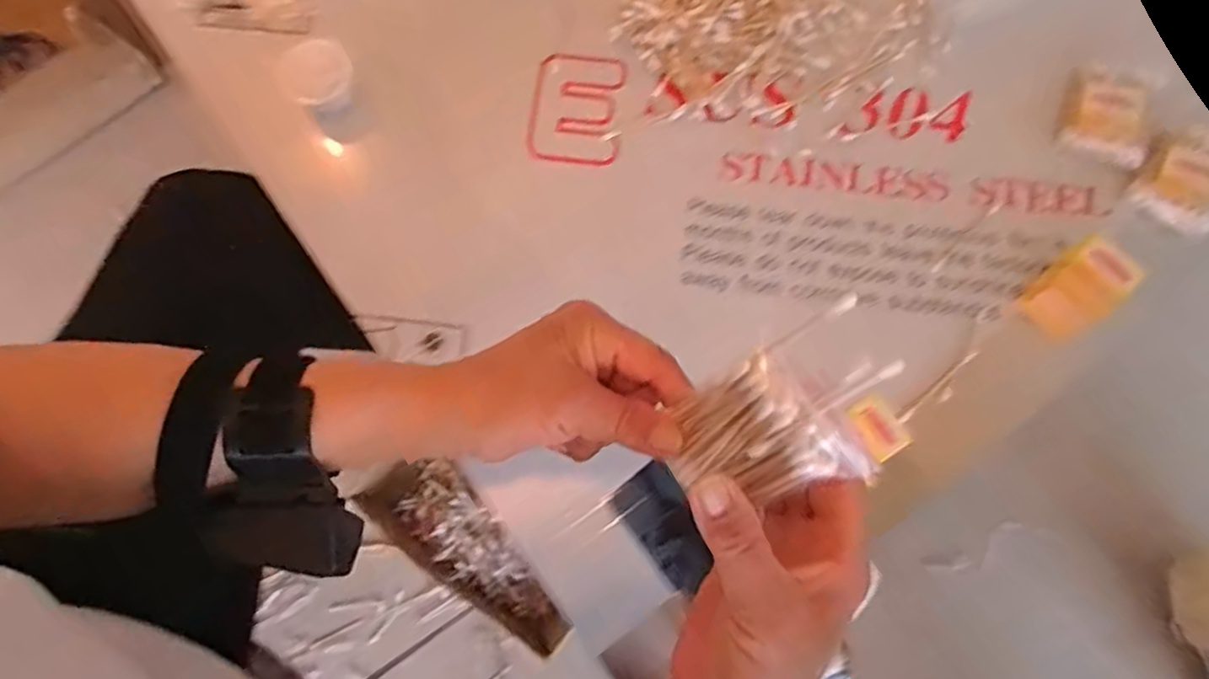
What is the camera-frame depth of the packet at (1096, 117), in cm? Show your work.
Edge pixels: (1061, 102), (1149, 138)
Physical size across the view: about 6.9 cm
Apparent size = sqrt((1149 - 1061)^2 + (138 - 102)^2) = 95 px
Focal length: about 660 px
Depth = focal length * physical size / apparent size = 660 * 6.9 / 95 = 47.9 cm
